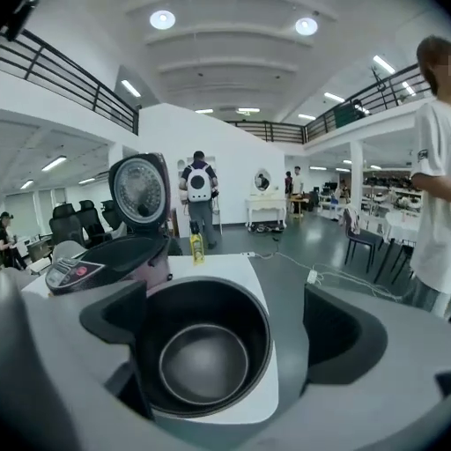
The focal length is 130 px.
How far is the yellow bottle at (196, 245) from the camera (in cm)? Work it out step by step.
Physical size ≈ 19.2 cm
Edge pixels: (194, 221), (198, 264)
Size in the image = √((198 − 194)² + (264 − 221)²) = 43 px
Depth = focal length × physical size / size in the image = 130 × 19.2 / 43 = 58.0 cm
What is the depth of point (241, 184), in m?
3.421
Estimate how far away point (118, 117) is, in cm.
231.9
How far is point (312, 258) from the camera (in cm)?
178.5
